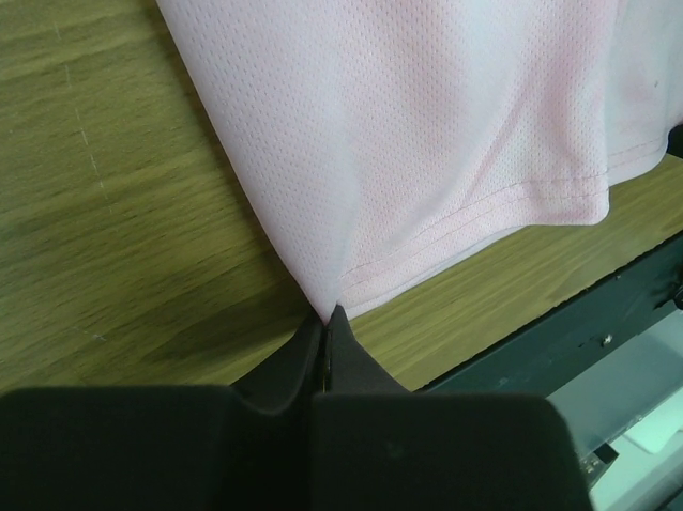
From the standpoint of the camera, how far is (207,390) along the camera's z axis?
0.034 metres

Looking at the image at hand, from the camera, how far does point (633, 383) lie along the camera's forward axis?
0.532m

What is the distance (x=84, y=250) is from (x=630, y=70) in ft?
0.645

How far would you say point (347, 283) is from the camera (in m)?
0.146

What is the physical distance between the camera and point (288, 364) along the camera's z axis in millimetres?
91

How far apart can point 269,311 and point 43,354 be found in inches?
2.45

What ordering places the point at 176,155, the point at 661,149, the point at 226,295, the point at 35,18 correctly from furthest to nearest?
1. the point at 661,149
2. the point at 226,295
3. the point at 176,155
4. the point at 35,18

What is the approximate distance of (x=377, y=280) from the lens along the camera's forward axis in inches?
5.97

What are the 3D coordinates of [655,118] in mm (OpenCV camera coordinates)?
(137, -60, 181)

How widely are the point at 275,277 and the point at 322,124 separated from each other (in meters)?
0.050

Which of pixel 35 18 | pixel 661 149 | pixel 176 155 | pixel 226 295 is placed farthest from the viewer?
pixel 661 149

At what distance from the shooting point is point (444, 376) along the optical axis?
0.787ft

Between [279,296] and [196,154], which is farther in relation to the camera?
[279,296]

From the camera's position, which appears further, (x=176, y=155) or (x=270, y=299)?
(x=270, y=299)

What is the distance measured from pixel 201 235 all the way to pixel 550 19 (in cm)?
11.9

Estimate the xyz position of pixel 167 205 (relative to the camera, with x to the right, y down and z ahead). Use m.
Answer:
(-0.042, -0.012, 0.102)

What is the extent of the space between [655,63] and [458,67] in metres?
0.106

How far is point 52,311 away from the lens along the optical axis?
10.2 centimetres

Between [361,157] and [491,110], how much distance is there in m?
0.049

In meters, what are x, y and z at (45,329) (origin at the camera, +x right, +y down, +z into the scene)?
(-0.074, 0.019, 0.104)

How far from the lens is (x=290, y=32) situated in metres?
0.091

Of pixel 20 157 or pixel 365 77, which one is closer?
pixel 20 157

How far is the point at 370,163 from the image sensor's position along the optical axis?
0.405 ft
